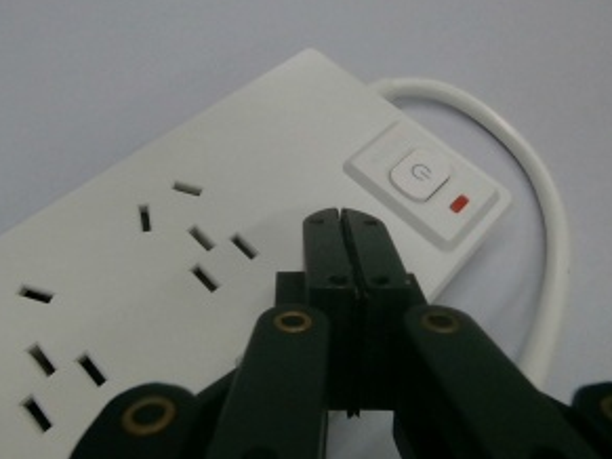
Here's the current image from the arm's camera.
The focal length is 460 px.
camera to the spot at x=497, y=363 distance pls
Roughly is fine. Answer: 0.06m
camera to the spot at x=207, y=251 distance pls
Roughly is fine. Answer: 0.11m
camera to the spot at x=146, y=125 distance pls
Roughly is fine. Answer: 0.16m
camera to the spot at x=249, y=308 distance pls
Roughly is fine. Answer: 0.11m
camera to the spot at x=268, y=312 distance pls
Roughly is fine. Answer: 0.07m
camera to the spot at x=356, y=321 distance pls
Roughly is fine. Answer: 0.08m
